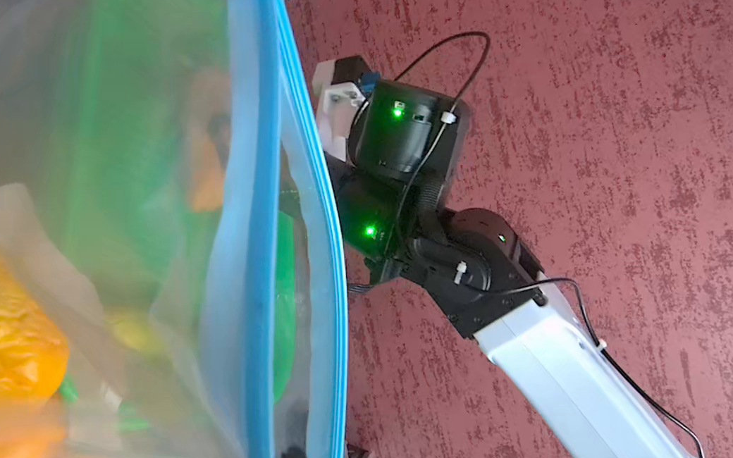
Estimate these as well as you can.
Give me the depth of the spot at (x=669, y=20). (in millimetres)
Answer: Somewhere near 600 mm.
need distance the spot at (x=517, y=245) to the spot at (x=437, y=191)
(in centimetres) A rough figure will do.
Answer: I'd say 7 cm.
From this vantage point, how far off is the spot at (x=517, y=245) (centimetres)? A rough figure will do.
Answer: About 36 cm.
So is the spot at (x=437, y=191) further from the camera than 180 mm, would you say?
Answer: Yes.
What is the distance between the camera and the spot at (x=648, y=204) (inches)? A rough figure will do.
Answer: Close to 25 in.
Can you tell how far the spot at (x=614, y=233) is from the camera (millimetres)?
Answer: 654 mm, roughly.
